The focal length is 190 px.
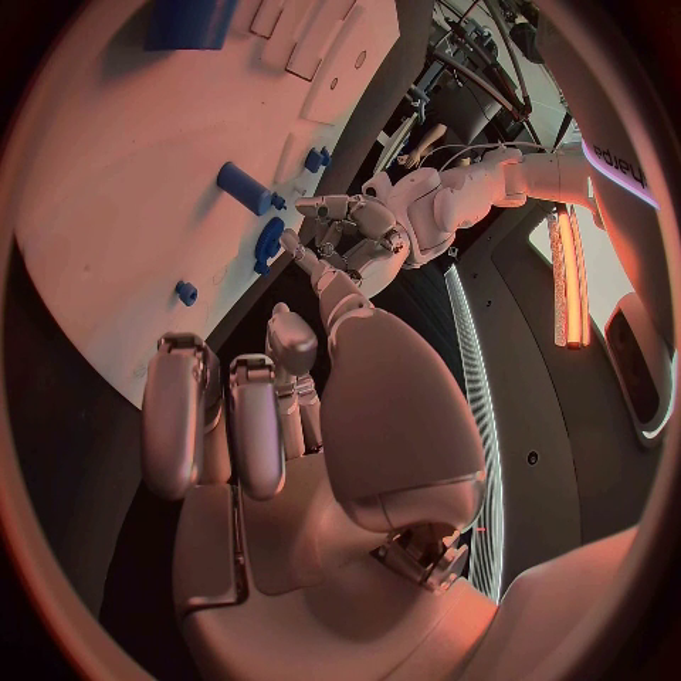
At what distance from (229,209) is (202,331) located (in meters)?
0.140

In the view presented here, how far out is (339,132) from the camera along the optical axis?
0.243 m

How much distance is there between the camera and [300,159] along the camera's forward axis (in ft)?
0.628

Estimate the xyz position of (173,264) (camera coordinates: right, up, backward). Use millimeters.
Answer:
(-111, 41, -100)

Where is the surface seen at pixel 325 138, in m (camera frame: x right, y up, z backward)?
(-0.013, 0.228, -0.214)

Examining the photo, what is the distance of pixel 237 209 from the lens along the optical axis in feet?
0.467

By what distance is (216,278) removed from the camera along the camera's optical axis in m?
0.181

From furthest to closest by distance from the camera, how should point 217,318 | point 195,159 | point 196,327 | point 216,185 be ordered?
point 217,318
point 196,327
point 216,185
point 195,159

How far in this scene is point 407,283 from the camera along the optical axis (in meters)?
1.643

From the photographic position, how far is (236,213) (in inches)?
5.71

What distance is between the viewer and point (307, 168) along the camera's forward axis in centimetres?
21.1

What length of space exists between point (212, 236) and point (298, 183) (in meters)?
0.178

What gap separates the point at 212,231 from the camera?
125mm

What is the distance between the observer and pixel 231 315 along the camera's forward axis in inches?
12.44

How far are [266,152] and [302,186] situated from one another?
0.152m

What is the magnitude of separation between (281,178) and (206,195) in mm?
115

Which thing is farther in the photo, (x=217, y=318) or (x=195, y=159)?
(x=217, y=318)

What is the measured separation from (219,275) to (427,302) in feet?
6.028

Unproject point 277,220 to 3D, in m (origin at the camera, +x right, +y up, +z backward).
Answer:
(-0.082, 0.136, -0.246)

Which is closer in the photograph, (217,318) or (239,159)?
(239,159)

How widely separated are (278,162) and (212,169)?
106 mm

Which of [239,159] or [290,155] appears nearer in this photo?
[239,159]

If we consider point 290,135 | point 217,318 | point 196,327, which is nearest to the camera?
point 290,135
